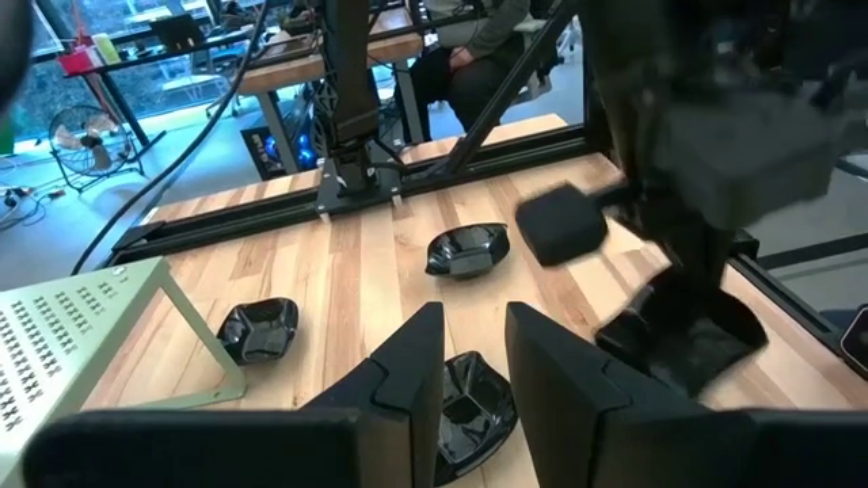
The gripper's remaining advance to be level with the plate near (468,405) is 6.7 inches.
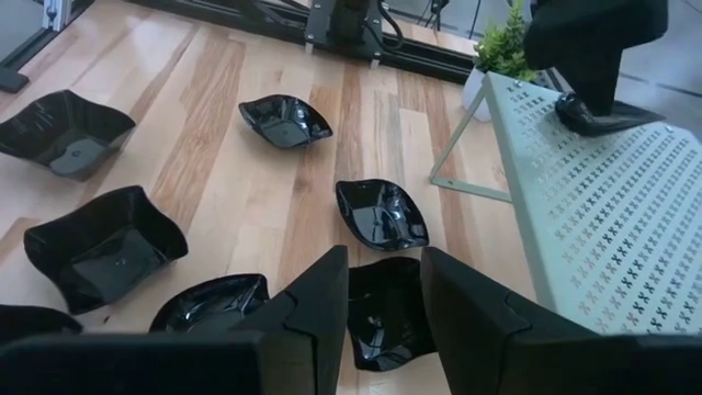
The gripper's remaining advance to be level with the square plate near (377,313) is 6.2 inches.
